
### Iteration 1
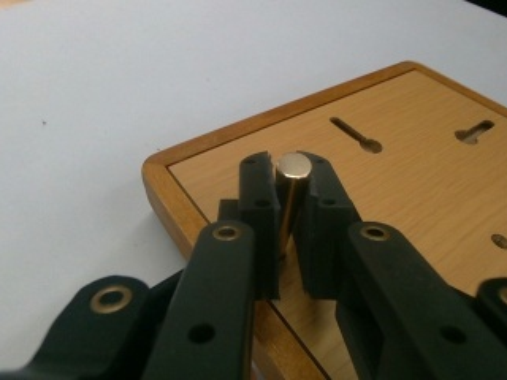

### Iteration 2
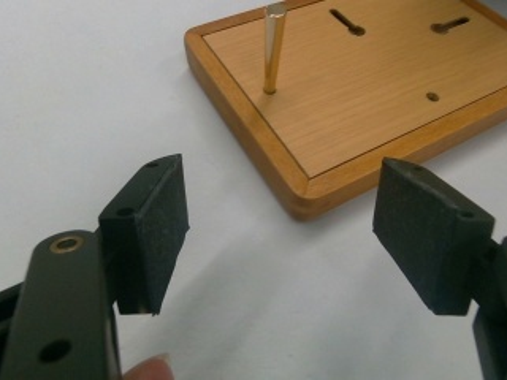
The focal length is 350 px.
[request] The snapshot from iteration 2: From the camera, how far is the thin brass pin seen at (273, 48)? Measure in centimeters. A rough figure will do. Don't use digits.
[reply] Fifteen centimetres
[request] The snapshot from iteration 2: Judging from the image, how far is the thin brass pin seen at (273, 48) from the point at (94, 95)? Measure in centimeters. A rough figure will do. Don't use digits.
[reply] Ten centimetres
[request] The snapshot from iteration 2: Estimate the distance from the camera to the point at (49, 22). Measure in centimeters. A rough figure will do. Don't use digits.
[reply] Twenty-two centimetres
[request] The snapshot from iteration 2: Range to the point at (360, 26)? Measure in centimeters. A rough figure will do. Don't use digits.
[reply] Nineteen centimetres
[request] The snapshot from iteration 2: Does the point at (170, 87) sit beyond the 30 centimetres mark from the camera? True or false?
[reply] False
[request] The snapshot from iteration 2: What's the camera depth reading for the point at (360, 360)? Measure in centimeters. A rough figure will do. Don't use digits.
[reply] Twelve centimetres
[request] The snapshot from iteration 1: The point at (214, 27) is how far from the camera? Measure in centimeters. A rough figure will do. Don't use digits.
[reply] Twenty-five centimetres
